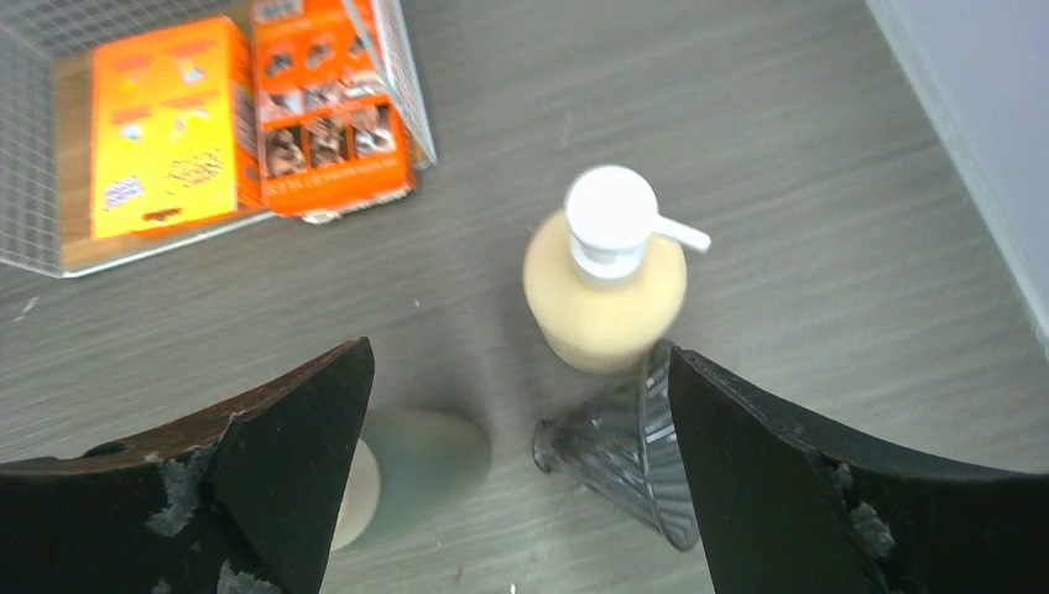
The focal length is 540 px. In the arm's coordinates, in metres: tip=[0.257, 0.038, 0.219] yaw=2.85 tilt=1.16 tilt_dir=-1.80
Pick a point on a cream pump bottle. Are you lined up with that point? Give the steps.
Cream pump bottle: pixel (604, 297)
Where the gripper would land if lowered straight down: (569, 409)
Offset right in the image ≈ 0.025 m
Offset up in the image ≈ 0.038 m
Image right, in the arm's axes = (cos(yaw), sin(yaw)) = (cos(2.85), sin(2.85)) = (-0.958, 0.287)
Image up, in the arm's axes = (-sin(yaw), cos(yaw)) = (-0.287, -0.958)
Move = offset right · image right + offset up · image up = 0.025 · (-0.958, 0.287) + 0.038 · (-0.287, -0.958) = (-0.035, -0.029) m
New position = tip + move = (0.257, 0.038) + (-0.035, -0.029) = (0.222, 0.009) m
Distance to move = √((-0.035)² + (-0.029)²) = 0.045 m
Lined up (within 0.02 m)? 0.045 ≥ 0.02, so no
